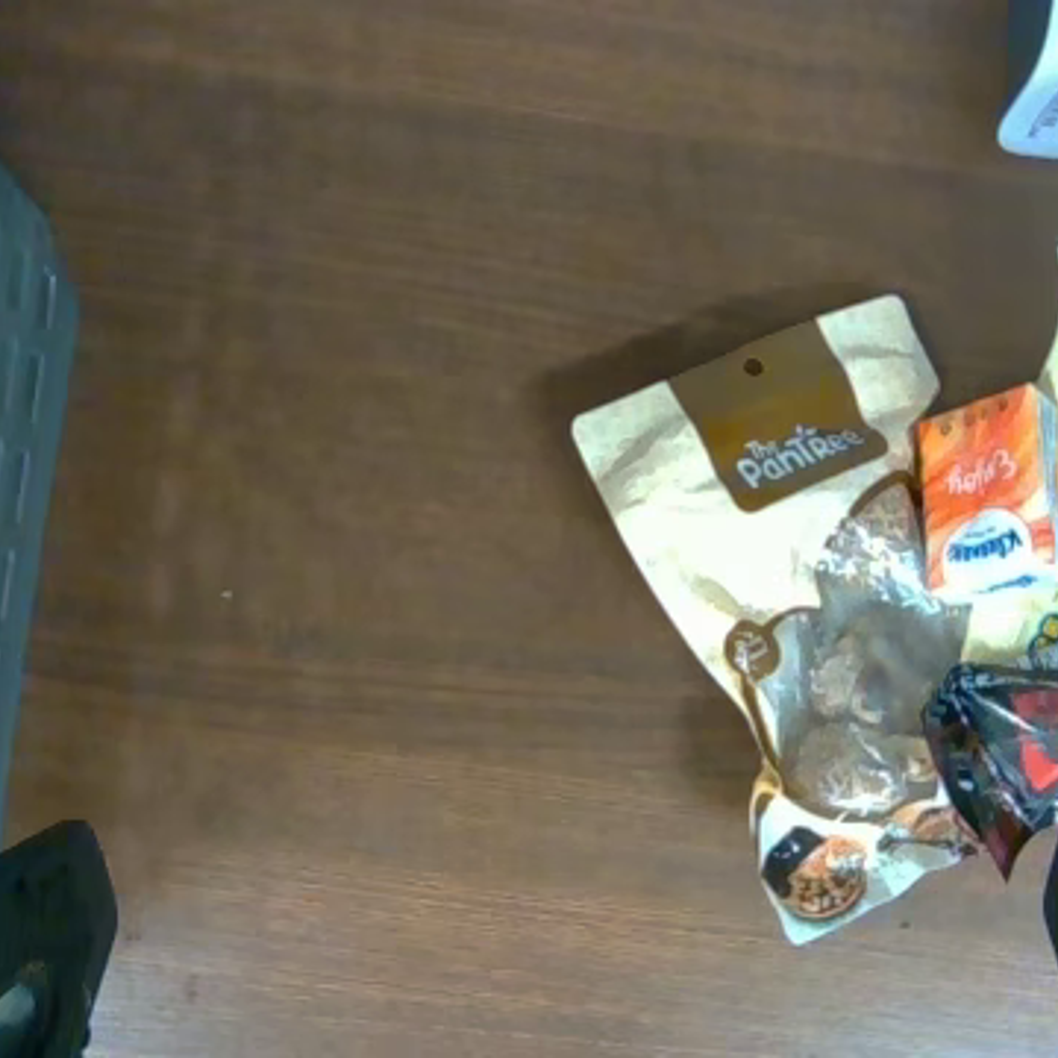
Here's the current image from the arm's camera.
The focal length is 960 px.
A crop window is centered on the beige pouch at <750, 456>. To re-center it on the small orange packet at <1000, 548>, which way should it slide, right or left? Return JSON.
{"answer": "right"}
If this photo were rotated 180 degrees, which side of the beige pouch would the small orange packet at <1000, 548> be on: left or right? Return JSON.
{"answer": "left"}
